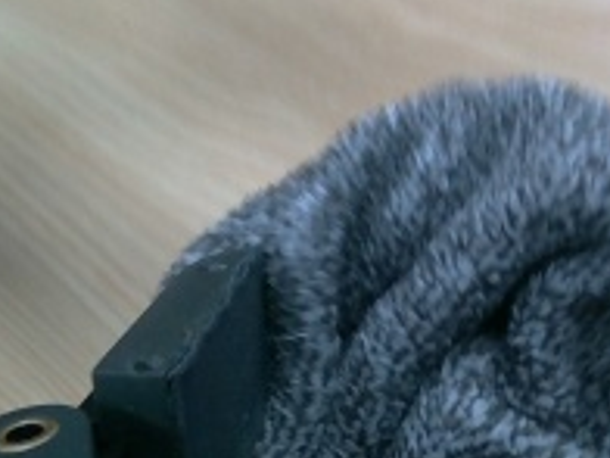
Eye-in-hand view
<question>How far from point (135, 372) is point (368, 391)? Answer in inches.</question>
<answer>1.6 inches</answer>
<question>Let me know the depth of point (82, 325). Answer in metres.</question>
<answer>0.175 metres</answer>
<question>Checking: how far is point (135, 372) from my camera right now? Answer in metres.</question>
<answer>0.069 metres</answer>
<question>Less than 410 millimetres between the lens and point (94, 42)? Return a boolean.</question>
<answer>True</answer>
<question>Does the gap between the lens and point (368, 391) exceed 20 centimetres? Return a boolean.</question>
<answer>False</answer>
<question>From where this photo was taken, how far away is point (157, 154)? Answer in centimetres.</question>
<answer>21.2 centimetres</answer>
